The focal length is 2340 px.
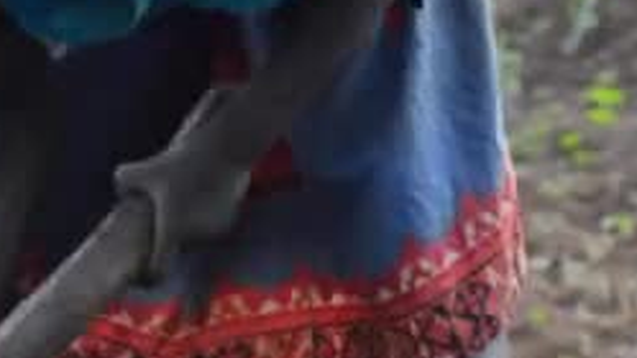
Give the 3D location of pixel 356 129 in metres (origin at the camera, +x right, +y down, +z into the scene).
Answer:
(0.04, -0.05, 2.48)

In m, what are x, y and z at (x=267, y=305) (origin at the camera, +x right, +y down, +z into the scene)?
(-0.06, 0.14, 2.56)

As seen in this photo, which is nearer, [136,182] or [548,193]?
[136,182]

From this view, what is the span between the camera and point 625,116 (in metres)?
4.57

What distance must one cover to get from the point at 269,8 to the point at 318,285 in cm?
31

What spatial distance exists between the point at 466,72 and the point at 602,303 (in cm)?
135

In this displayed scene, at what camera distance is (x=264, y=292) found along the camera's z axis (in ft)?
8.38

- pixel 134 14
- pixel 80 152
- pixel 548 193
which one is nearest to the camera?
pixel 134 14

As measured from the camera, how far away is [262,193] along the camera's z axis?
2.53 meters

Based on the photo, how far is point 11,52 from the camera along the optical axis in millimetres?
2448

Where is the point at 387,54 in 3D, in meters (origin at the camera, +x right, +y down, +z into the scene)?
(0.07, -0.13, 2.48)

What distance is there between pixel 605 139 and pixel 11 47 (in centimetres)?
221

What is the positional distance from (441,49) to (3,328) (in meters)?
0.58

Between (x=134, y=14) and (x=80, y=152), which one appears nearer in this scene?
(x=134, y=14)

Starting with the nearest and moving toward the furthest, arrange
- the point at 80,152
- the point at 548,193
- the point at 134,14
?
the point at 134,14
the point at 80,152
the point at 548,193

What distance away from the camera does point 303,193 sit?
8.24 feet

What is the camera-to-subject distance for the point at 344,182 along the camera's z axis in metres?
2.48

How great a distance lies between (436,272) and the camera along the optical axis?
2488mm

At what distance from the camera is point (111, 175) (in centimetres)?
264

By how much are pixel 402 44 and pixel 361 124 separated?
10 cm

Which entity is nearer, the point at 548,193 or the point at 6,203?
the point at 6,203

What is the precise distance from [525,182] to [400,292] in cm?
186

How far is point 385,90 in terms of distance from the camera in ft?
8.14
